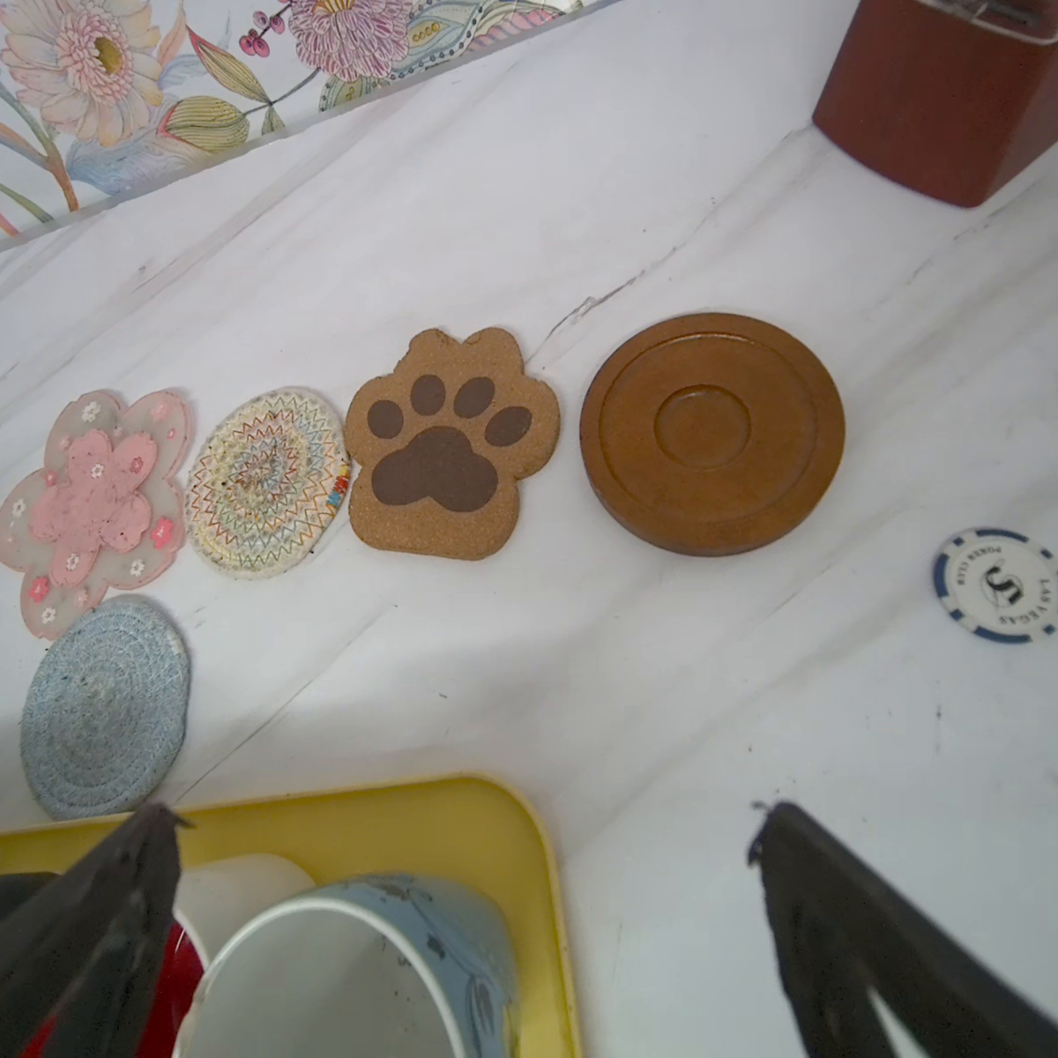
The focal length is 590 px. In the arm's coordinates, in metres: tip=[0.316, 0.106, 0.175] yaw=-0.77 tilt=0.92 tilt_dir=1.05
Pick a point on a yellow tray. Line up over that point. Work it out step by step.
Yellow tray: at (457, 828)
Where the gripper would land: (578, 798)
Gap right in the image ≈ -0.049 m
Gap up in the image ≈ -0.010 m
Image right, in the arm's axes = (cos(yaw), sin(yaw)) = (cos(-0.77), sin(-0.77)) = (0.718, -0.696)
Image up, in the arm's axes = (-sin(yaw), cos(yaw)) = (0.696, 0.718)
Move = gap right × image right + gap up × image up = -0.049 × (0.718, -0.696) + (-0.010) × (0.696, 0.718) = (-0.042, 0.027) m
New position = tip + move = (0.316, 0.106) + (-0.042, 0.027) = (0.274, 0.133) m
Distance to move = √((-0.042)² + 0.027²) = 0.050 m
Lined up before the move (within 0.02 m)? 0.050 ≥ 0.02, so no
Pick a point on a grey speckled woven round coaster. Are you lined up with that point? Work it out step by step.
Grey speckled woven round coaster: at (109, 689)
Where the gripper would land: (578, 798)
Gap right in the image ≈ -0.243 m
Gap up in the image ≈ 0.049 m
Image right, in the arm's axes = (cos(yaw), sin(yaw)) = (cos(-0.77), sin(-0.77)) = (0.718, -0.696)
Image up, in the arm's axes = (-sin(yaw), cos(yaw)) = (0.696, 0.718)
Move = gap right × image right + gap up × image up = -0.243 × (0.718, -0.696) + 0.049 × (0.696, 0.718) = (-0.140, 0.204) m
New position = tip + move = (0.316, 0.106) + (-0.140, 0.204) = (0.176, 0.310) m
Distance to move = √((-0.140)² + 0.204²) = 0.247 m
Lined up (within 0.02 m)? 0.247 ≥ 0.02, so no
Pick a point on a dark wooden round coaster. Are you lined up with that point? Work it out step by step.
Dark wooden round coaster: at (715, 428)
Where the gripper would land: (578, 798)
Gap right in the image ≈ 0.074 m
Gap up in the image ≈ 0.141 m
Image right, in the arm's axes = (cos(yaw), sin(yaw)) = (cos(-0.77), sin(-0.77)) = (0.718, -0.696)
Image up, in the arm's axes = (-sin(yaw), cos(yaw)) = (0.696, 0.718)
Move = gap right × image right + gap up × image up = 0.074 × (0.718, -0.696) + 0.141 × (0.696, 0.718) = (0.151, 0.050) m
New position = tip + move = (0.316, 0.106) + (0.151, 0.050) = (0.467, 0.156) m
Distance to move = √(0.151² + 0.050²) = 0.159 m
Lined up (within 0.02 m)? 0.159 ≥ 0.02, so no
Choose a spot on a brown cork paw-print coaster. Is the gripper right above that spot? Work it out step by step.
Brown cork paw-print coaster: at (450, 428)
Where the gripper would land: (578, 798)
Gap right in the image ≈ -0.051 m
Gap up in the image ≈ 0.163 m
Image right, in the arm's axes = (cos(yaw), sin(yaw)) = (cos(-0.77), sin(-0.77)) = (0.718, -0.696)
Image up, in the arm's axes = (-sin(yaw), cos(yaw)) = (0.696, 0.718)
Move = gap right × image right + gap up × image up = -0.051 × (0.718, -0.696) + 0.163 × (0.696, 0.718) = (0.077, 0.153) m
New position = tip + move = (0.316, 0.106) + (0.077, 0.153) = (0.393, 0.259) m
Distance to move = √(0.077² + 0.153²) = 0.171 m
Lined up (within 0.02 m)? 0.171 ≥ 0.02, so no
